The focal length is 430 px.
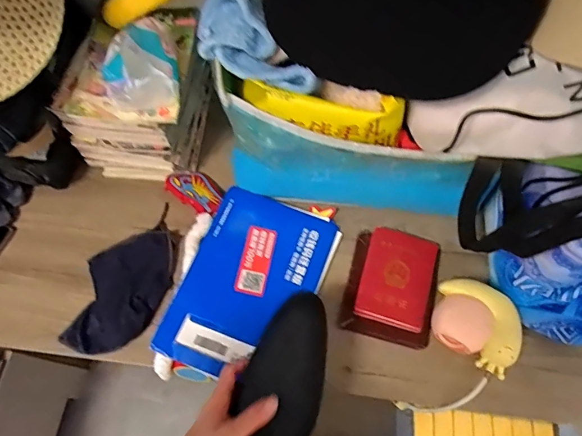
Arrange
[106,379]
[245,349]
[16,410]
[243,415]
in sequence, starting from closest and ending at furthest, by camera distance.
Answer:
[243,415] < [245,349] < [16,410] < [106,379]

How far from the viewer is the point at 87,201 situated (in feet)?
2.25

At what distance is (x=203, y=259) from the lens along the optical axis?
1.981ft

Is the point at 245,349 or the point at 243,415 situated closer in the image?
the point at 243,415

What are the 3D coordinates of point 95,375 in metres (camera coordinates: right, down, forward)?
(-0.551, 0.442, 1.208)

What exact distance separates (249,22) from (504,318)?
0.47 m

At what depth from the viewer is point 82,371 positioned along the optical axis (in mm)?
1185

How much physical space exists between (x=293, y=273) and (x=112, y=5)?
1.462 ft

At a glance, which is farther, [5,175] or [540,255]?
[5,175]

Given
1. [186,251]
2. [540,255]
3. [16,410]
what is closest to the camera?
[540,255]

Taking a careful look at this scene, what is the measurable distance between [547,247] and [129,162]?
22.16 inches

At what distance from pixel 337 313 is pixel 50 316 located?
404mm

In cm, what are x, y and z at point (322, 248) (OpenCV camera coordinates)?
(4.6, 4.5, 62.7)

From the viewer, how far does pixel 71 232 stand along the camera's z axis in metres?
0.67

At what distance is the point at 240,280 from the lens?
0.59 m

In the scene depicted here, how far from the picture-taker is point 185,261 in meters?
0.61

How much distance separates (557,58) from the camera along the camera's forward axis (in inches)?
15.57

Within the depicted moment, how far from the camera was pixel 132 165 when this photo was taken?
648 mm

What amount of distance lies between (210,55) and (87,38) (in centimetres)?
24.4

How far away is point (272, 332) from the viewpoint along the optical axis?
0.49 m

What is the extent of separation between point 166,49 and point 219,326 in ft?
1.27

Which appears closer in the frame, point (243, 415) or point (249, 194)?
point (243, 415)

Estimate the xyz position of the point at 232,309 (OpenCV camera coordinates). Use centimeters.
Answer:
(-8.0, 12.4, 58.1)
